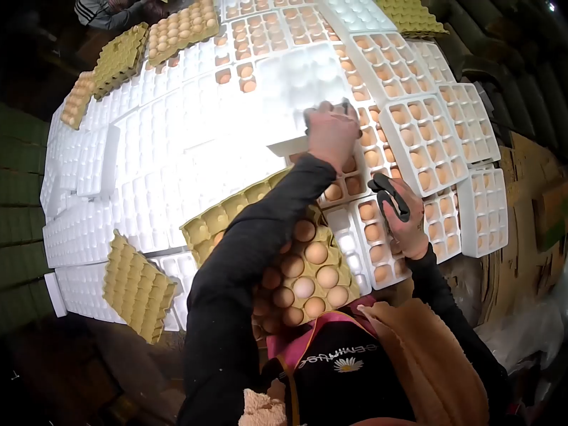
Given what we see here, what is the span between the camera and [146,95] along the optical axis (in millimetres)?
583

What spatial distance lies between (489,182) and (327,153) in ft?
1.804

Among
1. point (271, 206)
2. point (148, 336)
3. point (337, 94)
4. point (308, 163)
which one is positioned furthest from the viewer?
point (148, 336)

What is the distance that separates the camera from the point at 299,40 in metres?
0.542

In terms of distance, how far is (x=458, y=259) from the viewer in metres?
1.125

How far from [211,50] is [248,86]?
0.224 m

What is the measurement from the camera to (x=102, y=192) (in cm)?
59.7

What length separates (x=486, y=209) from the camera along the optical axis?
16.49 inches

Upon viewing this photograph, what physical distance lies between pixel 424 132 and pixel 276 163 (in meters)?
0.419

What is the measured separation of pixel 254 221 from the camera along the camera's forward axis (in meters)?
0.266

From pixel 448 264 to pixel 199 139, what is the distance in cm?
176.3

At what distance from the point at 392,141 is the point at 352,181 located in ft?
0.497

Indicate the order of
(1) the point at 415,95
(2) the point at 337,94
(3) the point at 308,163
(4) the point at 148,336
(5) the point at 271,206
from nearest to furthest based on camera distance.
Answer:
1. (5) the point at 271,206
2. (3) the point at 308,163
3. (2) the point at 337,94
4. (1) the point at 415,95
5. (4) the point at 148,336

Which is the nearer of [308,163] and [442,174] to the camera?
[308,163]

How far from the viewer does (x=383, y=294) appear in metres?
1.109

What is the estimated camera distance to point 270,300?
0.408 m

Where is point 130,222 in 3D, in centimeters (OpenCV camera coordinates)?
(-50.6, 3.5, 58.5)

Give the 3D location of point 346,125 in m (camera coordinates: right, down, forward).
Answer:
(0.089, -0.125, 0.284)

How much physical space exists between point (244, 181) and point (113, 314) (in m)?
0.794

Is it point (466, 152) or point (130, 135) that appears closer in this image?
point (466, 152)

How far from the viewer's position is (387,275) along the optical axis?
1.787 ft

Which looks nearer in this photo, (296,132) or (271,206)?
(271,206)

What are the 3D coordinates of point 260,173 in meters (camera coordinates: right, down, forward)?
(-0.061, -0.099, 0.542)
